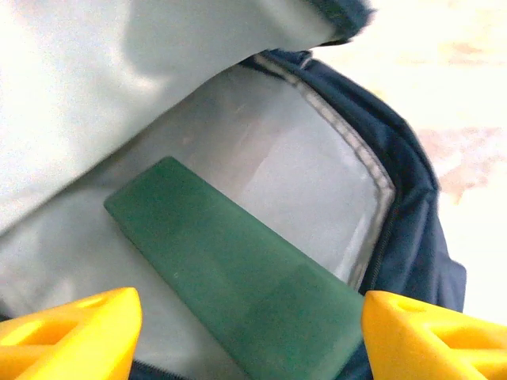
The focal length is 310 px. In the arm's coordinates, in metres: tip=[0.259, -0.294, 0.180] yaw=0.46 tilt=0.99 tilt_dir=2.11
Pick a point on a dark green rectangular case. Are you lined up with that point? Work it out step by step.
Dark green rectangular case: pixel (282, 316)
Spot straight below the gripper: (266, 334)
Error right in the image ≈ 0.009 m
Error up in the image ≈ 0.009 m
Image right, in the arm's axes = (cos(yaw), sin(yaw)) = (cos(0.46), sin(0.46)) = (0.896, 0.444)
Image up, in the arm's axes = (-sin(yaw), cos(yaw)) = (-0.444, 0.896)
Move = error right · image right + error up · image up = 0.009 · (0.896, 0.444) + 0.009 · (-0.444, 0.896) = (0.004, 0.012) m
New position = tip + move = (0.259, -0.294) + (0.004, 0.012) = (0.263, -0.282) m
Length of the move = √(0.004² + 0.012²) = 0.013 m
Lined up (within 0.02 m)? 0.013 < 0.02, so yes
